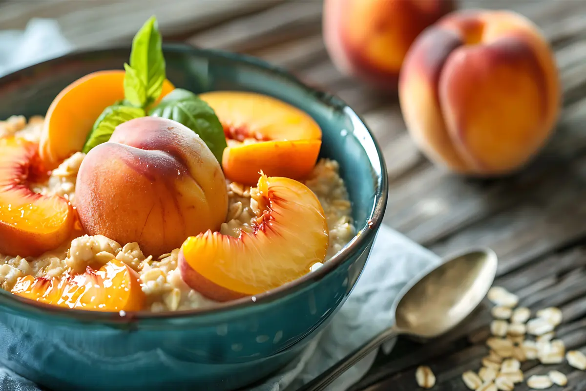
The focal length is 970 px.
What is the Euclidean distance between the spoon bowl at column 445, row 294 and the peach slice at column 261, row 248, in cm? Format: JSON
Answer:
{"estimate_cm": 11.4}
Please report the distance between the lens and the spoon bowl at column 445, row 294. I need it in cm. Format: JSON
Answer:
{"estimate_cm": 43.2}
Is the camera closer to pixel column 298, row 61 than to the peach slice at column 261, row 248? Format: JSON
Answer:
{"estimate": false}
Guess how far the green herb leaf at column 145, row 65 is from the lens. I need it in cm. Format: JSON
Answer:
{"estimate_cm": 41.1}
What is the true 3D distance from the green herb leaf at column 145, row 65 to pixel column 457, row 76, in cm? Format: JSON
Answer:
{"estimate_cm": 16.7}
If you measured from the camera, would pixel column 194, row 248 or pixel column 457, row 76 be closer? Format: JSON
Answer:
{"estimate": "pixel column 194, row 248"}
